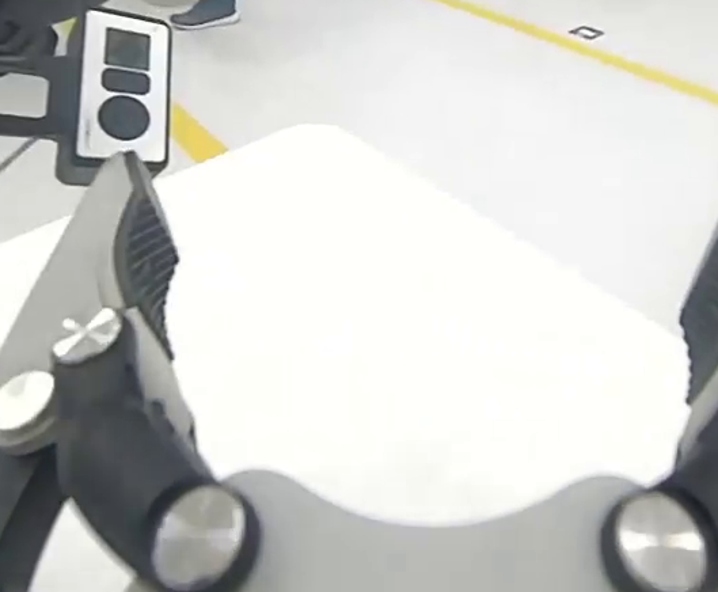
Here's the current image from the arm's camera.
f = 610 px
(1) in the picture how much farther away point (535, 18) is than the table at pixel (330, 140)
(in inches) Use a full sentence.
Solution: Point (535, 18) sits deeper in the scene than the table at pixel (330, 140), by 74.6in.
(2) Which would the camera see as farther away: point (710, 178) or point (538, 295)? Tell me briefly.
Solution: For point (710, 178) versus point (538, 295), the deeper object is point (710, 178).
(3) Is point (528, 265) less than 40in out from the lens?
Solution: Yes.
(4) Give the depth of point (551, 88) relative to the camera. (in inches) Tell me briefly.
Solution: In this image, the depth of point (551, 88) is roughly 82.2in.
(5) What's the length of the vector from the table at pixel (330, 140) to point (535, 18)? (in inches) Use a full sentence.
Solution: In the real scene, the table at pixel (330, 140) and point (535, 18) are separated by 92.8in, point to point.
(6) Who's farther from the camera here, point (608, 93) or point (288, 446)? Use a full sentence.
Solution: Depth comparison of point (608, 93) and point (288, 446): the farther is point (608, 93).
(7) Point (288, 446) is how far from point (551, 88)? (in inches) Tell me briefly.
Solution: The Euclidean distance from point (551, 88) to point (288, 446) measures 79.6in.
